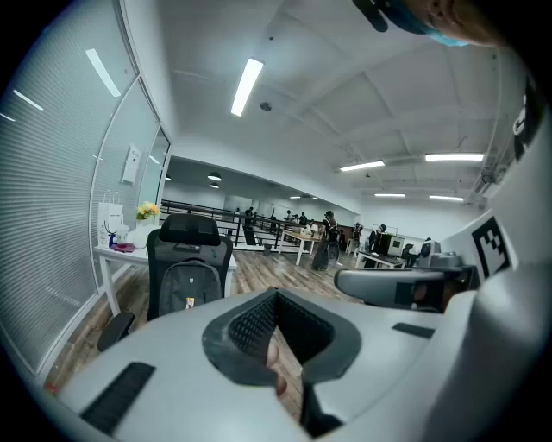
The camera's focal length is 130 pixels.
Comparing pixel (272,276) with pixel (253,158), the nearer to the camera is pixel (272,276).
The camera depth at pixel (366,251) is 2.50 m.
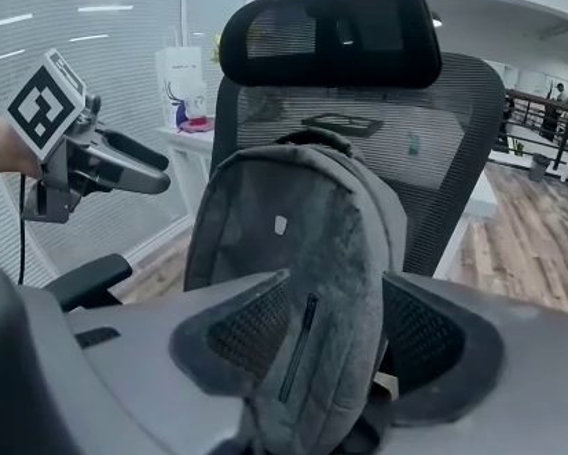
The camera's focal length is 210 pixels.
Comparing pixel (352,227) with pixel (442,263), the nearer to the camera is pixel (352,227).
The camera depth at pixel (411,131) is 0.22 m.
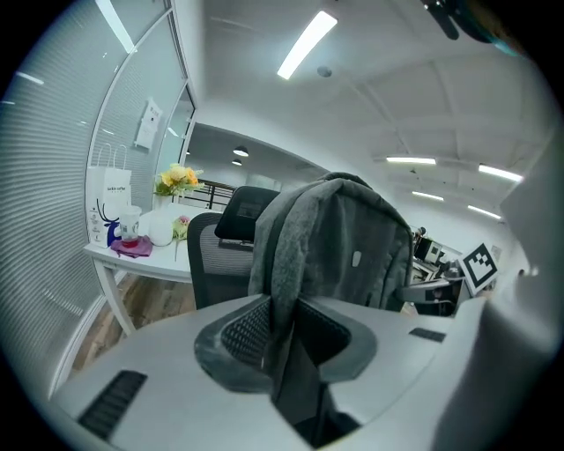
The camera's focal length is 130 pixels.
Comparing pixel (228,288) with pixel (313,159), the nearer to the camera is pixel (228,288).
The camera depth at pixel (311,157) is 3.36 m.
